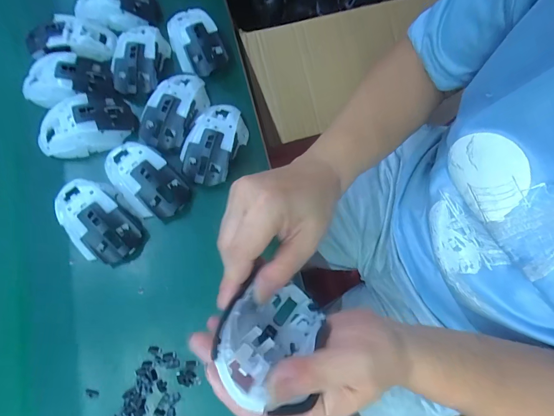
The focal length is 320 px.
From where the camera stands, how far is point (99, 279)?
1.174ft

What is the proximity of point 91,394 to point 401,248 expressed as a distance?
39.8cm

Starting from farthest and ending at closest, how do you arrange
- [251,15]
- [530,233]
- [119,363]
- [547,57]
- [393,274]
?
[251,15] → [393,274] → [119,363] → [530,233] → [547,57]

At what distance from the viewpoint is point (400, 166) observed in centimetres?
45.9

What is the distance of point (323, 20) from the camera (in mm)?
519

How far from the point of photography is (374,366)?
19.8 centimetres

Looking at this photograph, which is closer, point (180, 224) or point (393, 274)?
point (180, 224)

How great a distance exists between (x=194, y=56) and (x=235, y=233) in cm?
31.3

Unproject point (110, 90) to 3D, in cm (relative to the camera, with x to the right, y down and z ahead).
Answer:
(-22.2, -15.5, 42.2)

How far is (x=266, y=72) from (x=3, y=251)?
482 millimetres

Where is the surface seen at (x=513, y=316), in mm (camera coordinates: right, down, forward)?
(234, 108, 325)

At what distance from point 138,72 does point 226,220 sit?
298mm

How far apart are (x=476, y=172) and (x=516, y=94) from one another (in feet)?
0.216

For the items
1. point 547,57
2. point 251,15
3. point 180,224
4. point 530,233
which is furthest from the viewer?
point 251,15

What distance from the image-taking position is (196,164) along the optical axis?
0.388 meters

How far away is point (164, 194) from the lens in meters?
0.372

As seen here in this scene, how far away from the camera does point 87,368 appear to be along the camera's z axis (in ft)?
1.072

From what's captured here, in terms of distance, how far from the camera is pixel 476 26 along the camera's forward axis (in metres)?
0.288

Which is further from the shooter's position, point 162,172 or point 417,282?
point 417,282

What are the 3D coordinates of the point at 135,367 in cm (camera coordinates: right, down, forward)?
(-14.7, 16.5, 32.8)

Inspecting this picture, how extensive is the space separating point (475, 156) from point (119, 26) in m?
0.502

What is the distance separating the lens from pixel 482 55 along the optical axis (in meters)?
0.294

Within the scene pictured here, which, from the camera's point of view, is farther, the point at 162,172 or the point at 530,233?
the point at 162,172
